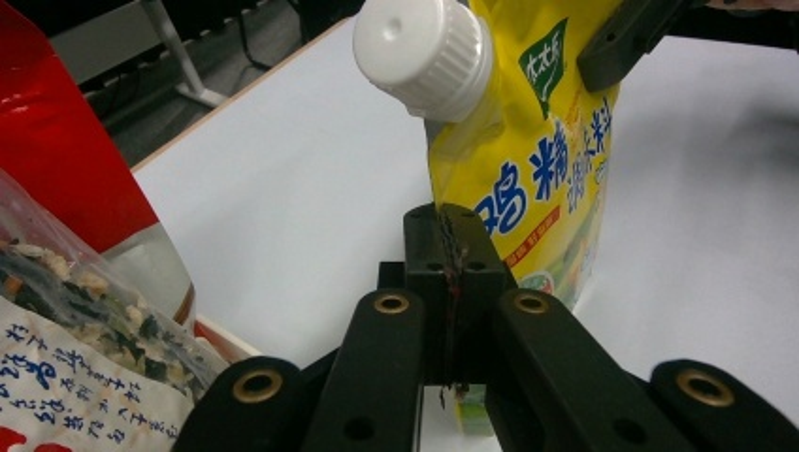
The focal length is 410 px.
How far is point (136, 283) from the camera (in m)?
0.16
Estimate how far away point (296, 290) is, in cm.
26.9
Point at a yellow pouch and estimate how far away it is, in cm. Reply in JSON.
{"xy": [538, 179], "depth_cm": 13.3}
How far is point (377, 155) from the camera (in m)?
0.35
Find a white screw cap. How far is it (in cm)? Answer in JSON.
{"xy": [424, 57], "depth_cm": 8.4}
